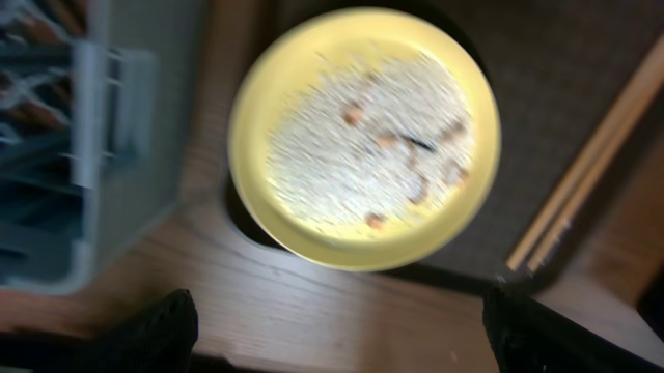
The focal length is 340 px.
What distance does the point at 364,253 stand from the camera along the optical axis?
27.9cm

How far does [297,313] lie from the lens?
31.5 centimetres

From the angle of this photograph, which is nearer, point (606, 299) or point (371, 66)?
point (371, 66)

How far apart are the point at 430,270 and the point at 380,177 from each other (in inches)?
4.10

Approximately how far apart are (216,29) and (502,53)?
197mm

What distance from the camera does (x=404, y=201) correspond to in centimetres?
26.7

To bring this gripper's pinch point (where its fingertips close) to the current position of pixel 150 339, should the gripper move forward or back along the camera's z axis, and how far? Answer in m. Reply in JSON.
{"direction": "back", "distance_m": 0.018}

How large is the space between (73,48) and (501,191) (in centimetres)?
32.4

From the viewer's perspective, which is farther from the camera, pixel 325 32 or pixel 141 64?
pixel 325 32

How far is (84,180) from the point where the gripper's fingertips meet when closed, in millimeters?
135

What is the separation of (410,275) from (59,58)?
12.11 inches

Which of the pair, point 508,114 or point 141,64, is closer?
point 141,64

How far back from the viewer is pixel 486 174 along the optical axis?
0.820 ft

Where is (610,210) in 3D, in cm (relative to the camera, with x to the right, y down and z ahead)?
(23.5, 2.0, 28.4)

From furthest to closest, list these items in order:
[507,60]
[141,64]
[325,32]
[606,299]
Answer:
1. [606,299]
2. [507,60]
3. [325,32]
4. [141,64]

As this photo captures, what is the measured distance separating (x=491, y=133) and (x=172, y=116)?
0.22m

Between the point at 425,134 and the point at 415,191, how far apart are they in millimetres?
46

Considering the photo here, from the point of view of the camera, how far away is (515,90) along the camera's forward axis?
244 mm

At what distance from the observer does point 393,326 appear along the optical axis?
0.32m

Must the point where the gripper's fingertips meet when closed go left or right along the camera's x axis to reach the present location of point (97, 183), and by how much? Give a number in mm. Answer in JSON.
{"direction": "left", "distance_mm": 112}

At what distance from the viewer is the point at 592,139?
259 mm

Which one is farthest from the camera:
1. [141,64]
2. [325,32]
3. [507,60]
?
[507,60]

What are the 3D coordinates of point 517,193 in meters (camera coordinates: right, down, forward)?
(0.149, 0.005, 0.274)

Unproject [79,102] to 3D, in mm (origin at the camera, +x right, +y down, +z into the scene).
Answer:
(-109, -36, 143)

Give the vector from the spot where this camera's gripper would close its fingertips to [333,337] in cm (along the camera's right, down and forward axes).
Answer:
(0.0, 11.3, 23.1)

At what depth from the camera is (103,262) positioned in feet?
0.60

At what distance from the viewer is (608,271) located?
308 mm
